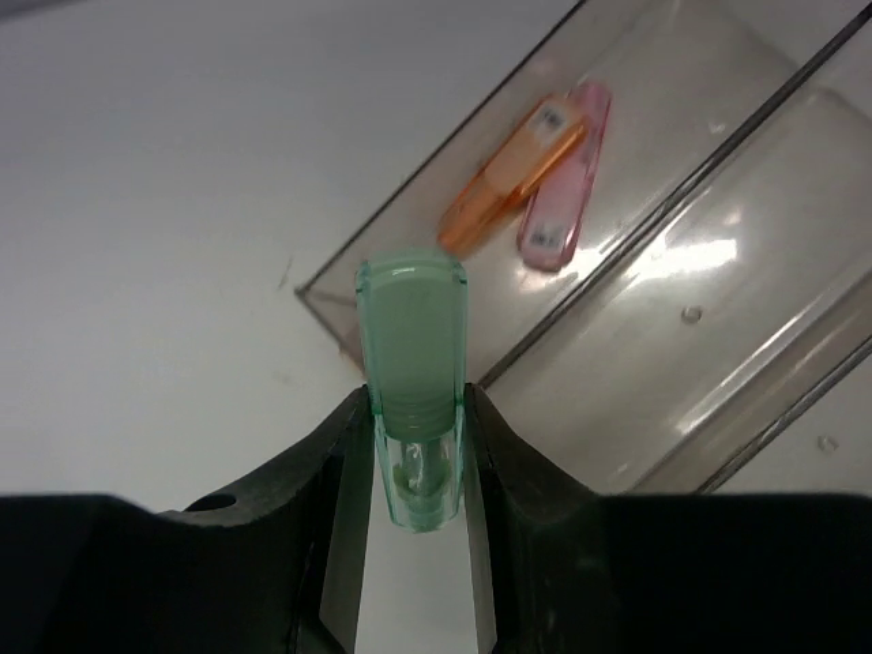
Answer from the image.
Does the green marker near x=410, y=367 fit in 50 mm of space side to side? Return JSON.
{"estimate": true}
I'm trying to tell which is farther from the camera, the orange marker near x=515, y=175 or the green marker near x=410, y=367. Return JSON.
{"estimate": "orange marker"}
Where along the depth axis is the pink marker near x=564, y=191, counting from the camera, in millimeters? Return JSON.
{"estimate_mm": 244}
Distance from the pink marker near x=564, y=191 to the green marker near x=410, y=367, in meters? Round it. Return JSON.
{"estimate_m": 0.14}
